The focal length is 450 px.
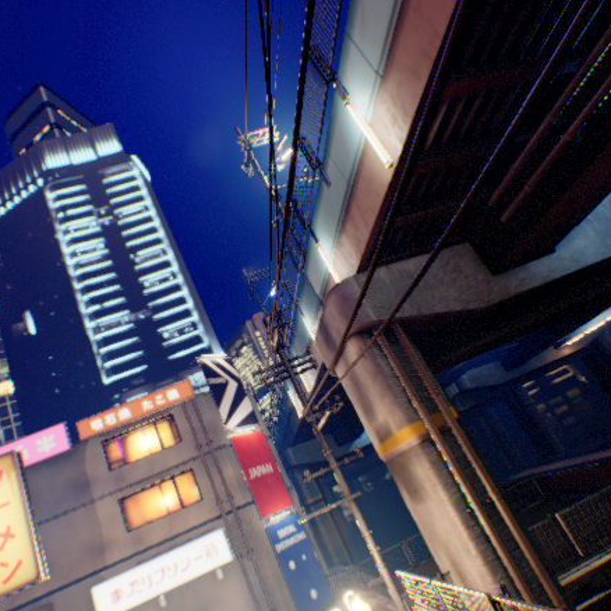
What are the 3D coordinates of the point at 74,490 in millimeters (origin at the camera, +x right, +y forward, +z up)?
(-11025, 19754, -8847)

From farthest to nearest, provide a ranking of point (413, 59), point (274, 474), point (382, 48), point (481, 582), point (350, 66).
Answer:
point (274, 474), point (481, 582), point (350, 66), point (382, 48), point (413, 59)

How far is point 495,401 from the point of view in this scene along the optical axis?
2228 inches

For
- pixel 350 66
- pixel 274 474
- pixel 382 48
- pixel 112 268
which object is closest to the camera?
pixel 382 48

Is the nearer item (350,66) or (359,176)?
(350,66)

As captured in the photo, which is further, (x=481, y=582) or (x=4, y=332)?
(x=4, y=332)

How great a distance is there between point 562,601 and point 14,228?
68883 millimetres

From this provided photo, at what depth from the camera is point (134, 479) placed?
20285 millimetres

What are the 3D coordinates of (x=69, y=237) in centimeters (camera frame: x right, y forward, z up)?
(-3195, 5896, 886)

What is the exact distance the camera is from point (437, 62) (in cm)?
741

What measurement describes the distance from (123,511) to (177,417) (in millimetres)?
4999

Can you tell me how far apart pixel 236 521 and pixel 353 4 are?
1959 centimetres

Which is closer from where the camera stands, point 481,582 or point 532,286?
point 481,582

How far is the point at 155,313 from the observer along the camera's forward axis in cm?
5498

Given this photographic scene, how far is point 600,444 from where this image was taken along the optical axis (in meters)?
31.3

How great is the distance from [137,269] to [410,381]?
2071 inches

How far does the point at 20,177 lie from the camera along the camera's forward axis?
62.9 meters

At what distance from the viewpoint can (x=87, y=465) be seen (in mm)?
20355

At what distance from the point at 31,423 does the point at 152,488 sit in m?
35.5

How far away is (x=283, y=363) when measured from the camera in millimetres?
13404

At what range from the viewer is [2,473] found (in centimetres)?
1079

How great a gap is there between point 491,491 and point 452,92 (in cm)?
844

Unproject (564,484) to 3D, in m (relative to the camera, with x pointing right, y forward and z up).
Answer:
(11.72, 20.56, -8.28)
